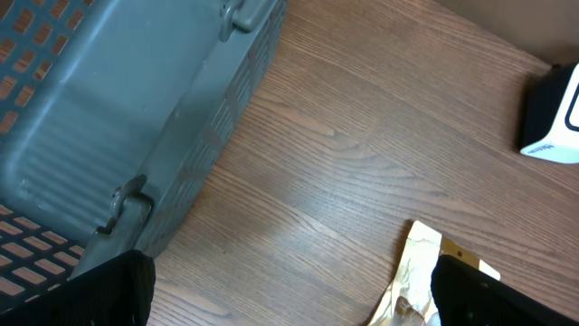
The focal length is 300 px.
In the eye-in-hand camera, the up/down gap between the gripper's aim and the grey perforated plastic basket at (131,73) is 0.7 centimeters up.
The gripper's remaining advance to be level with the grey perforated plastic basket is 34.3 centimeters.
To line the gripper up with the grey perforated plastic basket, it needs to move 21.9 centimeters to the left.
